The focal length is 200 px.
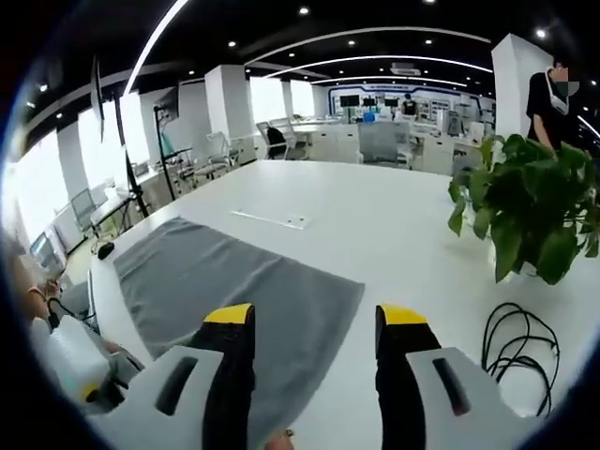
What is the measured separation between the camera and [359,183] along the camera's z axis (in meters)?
0.737

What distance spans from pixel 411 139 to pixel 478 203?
7.519 ft

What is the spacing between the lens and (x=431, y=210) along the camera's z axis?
516mm

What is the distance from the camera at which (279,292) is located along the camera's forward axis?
0.327m

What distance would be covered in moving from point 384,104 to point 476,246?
5538 mm

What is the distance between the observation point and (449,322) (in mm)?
225

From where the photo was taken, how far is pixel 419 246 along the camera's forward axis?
0.392m

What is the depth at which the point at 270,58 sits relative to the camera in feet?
12.768

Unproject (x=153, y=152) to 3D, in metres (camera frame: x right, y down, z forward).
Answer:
(-3.813, -1.607, 3.493)

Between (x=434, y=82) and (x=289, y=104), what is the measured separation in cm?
514.7

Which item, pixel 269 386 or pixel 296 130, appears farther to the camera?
pixel 296 130

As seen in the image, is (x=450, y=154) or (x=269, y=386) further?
(x=450, y=154)

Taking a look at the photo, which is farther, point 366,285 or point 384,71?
point 384,71

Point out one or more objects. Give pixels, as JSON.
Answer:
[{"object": "plant", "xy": [525, 205]}]

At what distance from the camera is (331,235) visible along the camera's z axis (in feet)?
1.514

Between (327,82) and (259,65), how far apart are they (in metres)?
2.866

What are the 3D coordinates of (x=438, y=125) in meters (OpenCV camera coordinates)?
(2.180, -1.599, 2.611)

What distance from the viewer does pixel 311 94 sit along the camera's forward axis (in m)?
6.194
